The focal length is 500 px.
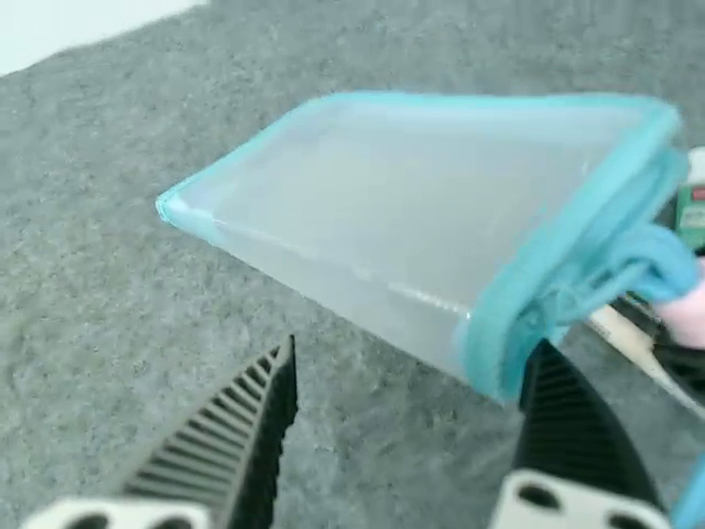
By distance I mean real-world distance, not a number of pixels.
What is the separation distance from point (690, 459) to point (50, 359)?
0.960 ft

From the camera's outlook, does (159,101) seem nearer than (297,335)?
No

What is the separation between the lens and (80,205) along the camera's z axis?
294 millimetres

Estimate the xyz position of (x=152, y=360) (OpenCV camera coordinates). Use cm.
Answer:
(-9.9, 4.5, 24.5)

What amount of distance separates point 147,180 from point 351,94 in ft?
0.425

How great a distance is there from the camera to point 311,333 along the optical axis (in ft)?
0.767

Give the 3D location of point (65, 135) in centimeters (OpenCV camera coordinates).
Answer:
(-18.5, -8.6, 32.1)

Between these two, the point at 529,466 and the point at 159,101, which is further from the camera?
the point at 159,101

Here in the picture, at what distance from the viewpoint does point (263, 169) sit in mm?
255

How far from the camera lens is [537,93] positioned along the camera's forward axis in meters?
0.260

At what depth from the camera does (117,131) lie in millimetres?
314

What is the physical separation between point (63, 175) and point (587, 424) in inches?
12.62

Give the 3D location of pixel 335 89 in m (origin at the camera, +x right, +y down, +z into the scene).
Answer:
(-0.010, -0.104, 0.289)

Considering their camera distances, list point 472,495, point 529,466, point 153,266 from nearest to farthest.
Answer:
1. point 529,466
2. point 472,495
3. point 153,266

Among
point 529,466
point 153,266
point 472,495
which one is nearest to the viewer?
point 529,466

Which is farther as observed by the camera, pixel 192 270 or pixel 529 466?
pixel 192 270

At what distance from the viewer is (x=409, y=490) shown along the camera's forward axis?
0.202 meters

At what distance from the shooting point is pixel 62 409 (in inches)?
9.62

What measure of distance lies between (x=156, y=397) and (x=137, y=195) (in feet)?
0.394

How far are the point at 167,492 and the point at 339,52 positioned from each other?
28.4 cm

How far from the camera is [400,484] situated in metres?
0.203

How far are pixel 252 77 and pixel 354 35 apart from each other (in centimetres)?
6.8

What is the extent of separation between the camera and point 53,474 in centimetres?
23.2
